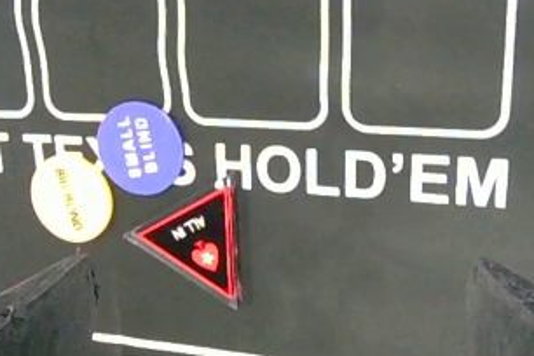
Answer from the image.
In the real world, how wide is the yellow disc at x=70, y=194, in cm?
4.9 cm
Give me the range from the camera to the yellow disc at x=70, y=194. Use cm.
36.5 cm
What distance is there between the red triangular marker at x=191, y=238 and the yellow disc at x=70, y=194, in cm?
7.3 cm
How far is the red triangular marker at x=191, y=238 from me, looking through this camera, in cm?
34.6 cm
